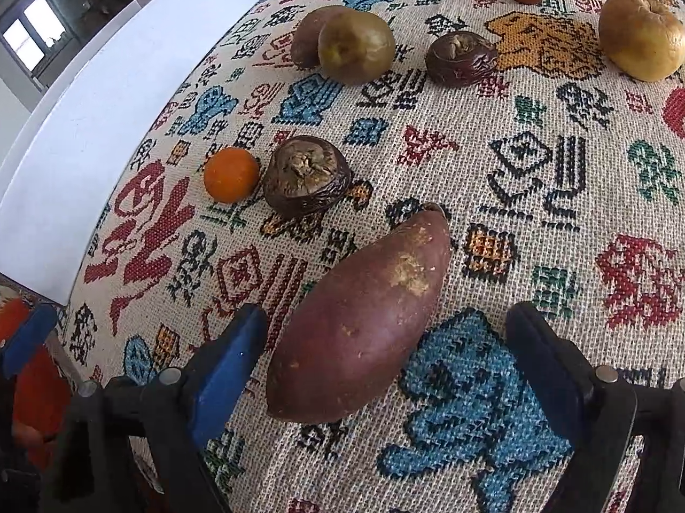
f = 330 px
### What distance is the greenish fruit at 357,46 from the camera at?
0.170 m

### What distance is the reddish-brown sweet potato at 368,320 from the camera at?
0.095 m

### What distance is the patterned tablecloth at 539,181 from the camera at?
0.139 m

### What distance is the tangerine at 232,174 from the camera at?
0.160 m

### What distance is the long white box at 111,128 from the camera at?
0.214 m

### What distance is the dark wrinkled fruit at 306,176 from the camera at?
0.142 m

